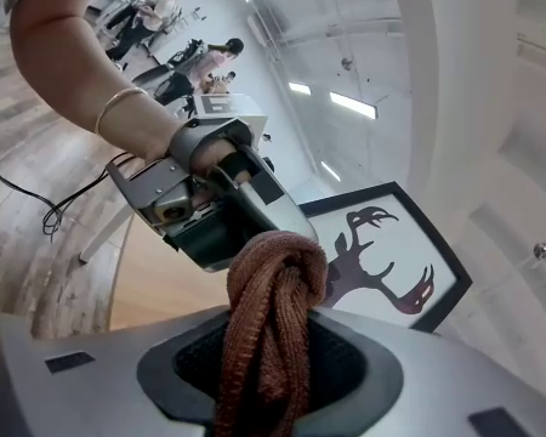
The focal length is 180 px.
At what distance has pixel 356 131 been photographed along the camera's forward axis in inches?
175.53

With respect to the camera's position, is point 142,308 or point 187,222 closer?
point 187,222

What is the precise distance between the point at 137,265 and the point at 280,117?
684.5cm

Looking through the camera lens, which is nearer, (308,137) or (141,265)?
(141,265)

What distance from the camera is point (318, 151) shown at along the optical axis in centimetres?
672.6

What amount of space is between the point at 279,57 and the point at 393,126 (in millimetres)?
4047

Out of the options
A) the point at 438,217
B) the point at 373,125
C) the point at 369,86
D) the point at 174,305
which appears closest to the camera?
the point at 174,305

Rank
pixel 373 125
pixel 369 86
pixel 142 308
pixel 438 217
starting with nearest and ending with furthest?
1. pixel 142 308
2. pixel 438 217
3. pixel 369 86
4. pixel 373 125

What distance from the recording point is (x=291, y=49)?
13.558 ft

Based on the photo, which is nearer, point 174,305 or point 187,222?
point 187,222

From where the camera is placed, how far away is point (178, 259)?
0.53 meters

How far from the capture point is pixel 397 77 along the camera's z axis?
7.252 ft

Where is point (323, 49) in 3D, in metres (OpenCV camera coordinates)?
(1.140, -3.801, 3.205)

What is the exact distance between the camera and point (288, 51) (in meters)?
4.35

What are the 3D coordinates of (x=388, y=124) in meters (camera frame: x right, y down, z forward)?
(2.369, -1.916, 3.176)

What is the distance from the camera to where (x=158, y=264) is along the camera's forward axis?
44.9 cm

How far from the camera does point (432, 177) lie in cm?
121.1

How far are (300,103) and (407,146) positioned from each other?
165.38 inches

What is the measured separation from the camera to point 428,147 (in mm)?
1028

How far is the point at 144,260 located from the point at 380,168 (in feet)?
17.58

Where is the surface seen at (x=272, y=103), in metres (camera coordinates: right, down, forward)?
(-0.015, -3.976, 5.790)

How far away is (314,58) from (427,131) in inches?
173.11

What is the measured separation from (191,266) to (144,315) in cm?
22.9
